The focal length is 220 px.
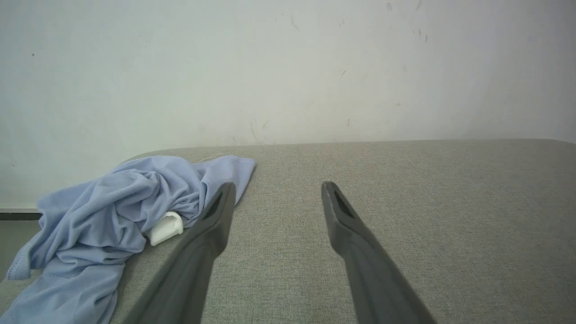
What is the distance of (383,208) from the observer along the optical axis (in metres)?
0.295

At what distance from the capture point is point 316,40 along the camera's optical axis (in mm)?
499

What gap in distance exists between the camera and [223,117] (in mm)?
606

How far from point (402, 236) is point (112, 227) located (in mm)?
320

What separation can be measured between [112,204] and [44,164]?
0.779 m

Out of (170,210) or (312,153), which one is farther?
(312,153)

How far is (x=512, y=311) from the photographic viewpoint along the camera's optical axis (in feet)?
0.629

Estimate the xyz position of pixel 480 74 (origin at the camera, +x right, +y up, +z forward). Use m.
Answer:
(0.481, 0.202, 0.531)

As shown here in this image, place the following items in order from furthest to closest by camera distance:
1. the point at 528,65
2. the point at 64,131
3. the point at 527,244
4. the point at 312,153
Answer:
1. the point at 64,131
2. the point at 528,65
3. the point at 312,153
4. the point at 527,244

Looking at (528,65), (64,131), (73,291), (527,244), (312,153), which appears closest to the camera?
(73,291)

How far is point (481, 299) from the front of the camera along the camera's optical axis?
20.1 cm

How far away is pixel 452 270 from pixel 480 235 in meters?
0.070

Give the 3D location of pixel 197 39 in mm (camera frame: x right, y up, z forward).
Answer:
(-202, 265, 500)

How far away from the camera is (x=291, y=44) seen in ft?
1.653

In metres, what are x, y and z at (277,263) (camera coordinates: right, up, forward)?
(-0.010, -0.116, 0.239)

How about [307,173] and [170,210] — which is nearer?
[170,210]

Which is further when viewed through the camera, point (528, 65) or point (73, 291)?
point (528, 65)

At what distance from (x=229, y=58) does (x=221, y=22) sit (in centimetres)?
7.6

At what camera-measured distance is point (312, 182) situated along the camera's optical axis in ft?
1.155

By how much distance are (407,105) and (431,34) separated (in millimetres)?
168

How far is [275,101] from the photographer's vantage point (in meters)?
0.580

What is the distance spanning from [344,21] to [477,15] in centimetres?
29.3

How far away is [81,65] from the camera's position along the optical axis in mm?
530
